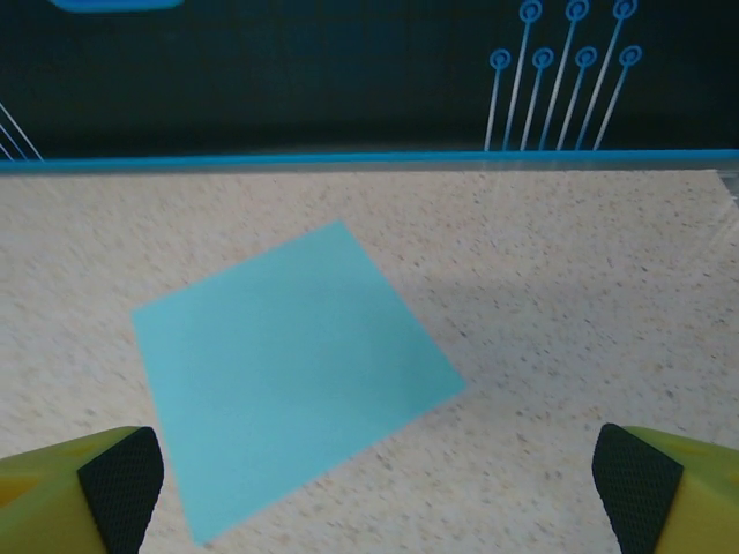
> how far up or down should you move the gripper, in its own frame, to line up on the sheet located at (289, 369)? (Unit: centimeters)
Go 12.5 centimeters down.
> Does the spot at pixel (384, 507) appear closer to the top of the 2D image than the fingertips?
No.
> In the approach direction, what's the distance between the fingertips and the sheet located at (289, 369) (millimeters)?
Around 190 millimeters forward.
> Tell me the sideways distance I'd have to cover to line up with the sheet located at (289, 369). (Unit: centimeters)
6.0 centimeters left, roughly.
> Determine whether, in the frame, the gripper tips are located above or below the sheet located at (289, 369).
The gripper tips appear below the sheet located at (289, 369) in the frame.
